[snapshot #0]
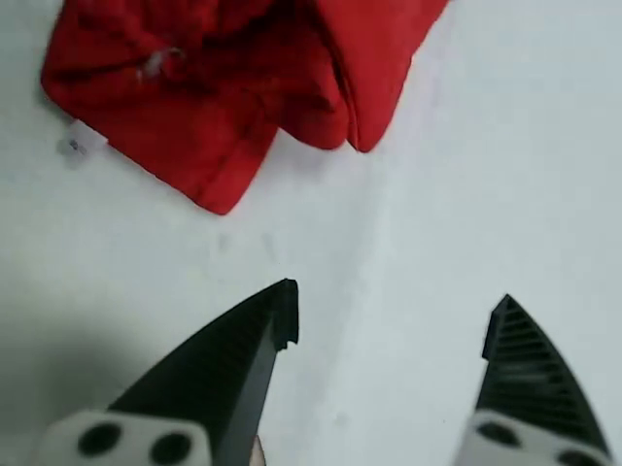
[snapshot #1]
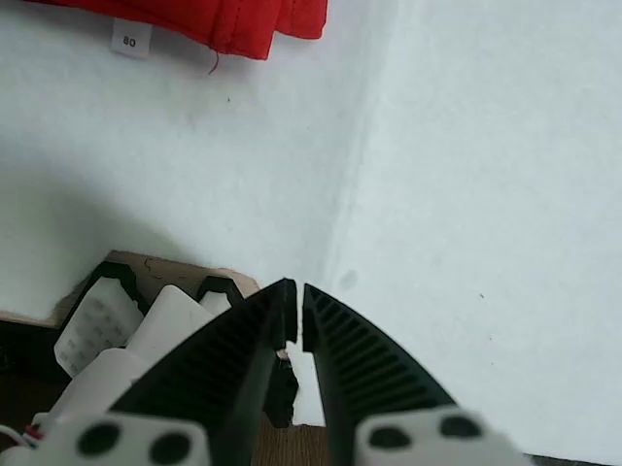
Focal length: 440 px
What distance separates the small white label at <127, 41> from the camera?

0.174 meters

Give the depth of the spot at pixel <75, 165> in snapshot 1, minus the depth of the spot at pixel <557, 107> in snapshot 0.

-0.038 meters

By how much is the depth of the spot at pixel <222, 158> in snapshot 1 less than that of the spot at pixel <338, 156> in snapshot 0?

0.032 meters

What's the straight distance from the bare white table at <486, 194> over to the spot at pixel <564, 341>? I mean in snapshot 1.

0.098 meters

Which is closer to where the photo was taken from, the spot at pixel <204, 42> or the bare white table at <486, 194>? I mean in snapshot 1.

The spot at pixel <204, 42>

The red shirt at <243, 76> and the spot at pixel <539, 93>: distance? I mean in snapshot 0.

0.156 meters

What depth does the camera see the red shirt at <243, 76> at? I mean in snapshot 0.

0.194 meters

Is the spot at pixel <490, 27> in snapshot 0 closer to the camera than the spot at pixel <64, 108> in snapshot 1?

No

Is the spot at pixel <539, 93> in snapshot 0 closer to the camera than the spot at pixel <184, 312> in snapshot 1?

No

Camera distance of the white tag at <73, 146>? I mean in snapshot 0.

0.208 meters

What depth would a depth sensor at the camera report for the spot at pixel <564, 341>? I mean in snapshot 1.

0.230 meters

